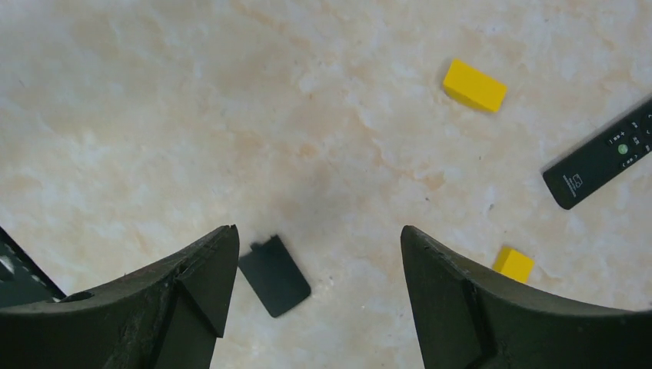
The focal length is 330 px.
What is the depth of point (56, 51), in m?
0.248
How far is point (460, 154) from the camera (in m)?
0.289
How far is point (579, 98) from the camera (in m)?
0.306
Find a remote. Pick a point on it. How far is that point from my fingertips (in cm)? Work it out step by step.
Where the fingertips would meet: pixel (317, 232), depth ≈ 14.9 cm
Remote: pixel (621, 145), depth ≈ 29.4 cm
Ahead = object depth - fingertip depth = 29.4 - 14.9 = 14.5 cm
Right of the fingertips ≈ 26.9 cm
Down from the fingertips ≈ -5.7 cm
Straight-line distance = √(ahead² + right² + down²) = √(14.5² + 26.9² + (-5.7)²) = 31.1 cm
